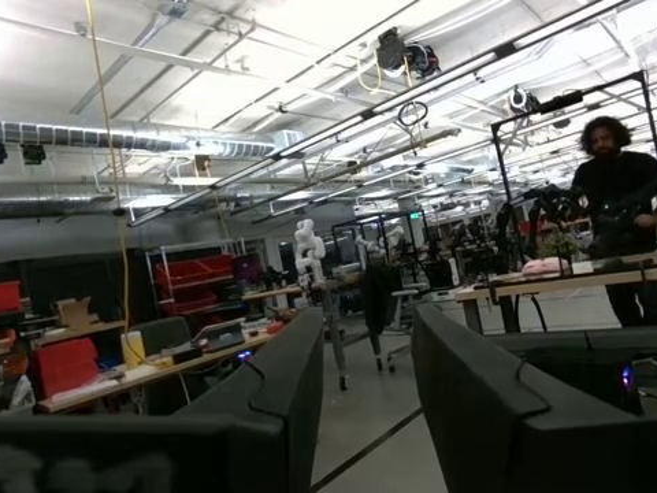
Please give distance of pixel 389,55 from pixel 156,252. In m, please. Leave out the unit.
3.23
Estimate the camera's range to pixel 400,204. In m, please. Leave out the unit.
5.11
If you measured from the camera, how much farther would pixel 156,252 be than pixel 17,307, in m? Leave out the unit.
3.08
